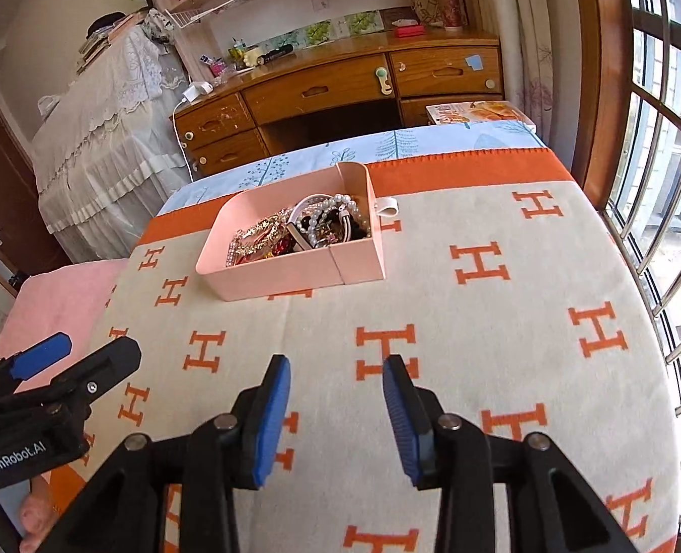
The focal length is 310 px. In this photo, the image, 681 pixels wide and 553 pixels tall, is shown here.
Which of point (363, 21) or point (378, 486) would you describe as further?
point (363, 21)

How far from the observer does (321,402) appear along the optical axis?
21.1cm

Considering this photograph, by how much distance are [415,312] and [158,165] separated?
125.6 centimetres

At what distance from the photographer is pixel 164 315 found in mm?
323

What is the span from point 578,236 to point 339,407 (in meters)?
0.267

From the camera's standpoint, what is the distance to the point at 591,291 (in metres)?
0.195

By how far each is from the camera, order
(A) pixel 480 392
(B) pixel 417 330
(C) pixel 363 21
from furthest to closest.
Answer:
1. (C) pixel 363 21
2. (B) pixel 417 330
3. (A) pixel 480 392

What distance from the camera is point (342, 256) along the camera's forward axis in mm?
247

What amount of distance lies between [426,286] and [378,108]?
965mm

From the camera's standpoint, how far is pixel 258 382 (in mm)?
235

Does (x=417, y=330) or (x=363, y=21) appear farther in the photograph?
(x=363, y=21)

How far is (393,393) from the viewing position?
0.098m

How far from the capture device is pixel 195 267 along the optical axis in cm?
36.1

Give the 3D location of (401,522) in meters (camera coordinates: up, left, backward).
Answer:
(-0.151, -0.038, -0.142)

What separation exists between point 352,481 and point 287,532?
0.060 metres

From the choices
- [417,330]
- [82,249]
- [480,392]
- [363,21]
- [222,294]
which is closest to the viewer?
[480,392]

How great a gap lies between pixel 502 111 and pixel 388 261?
0.635 meters

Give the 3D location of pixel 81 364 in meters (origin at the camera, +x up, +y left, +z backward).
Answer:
(-0.038, 0.114, -0.096)

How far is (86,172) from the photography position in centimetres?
108.6

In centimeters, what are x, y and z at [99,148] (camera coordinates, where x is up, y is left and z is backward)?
(60.8, 112.0, -101.5)

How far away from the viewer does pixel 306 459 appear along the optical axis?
0.186 metres

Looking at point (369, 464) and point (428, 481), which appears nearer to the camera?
point (428, 481)

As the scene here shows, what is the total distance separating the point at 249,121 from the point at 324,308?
0.956 m
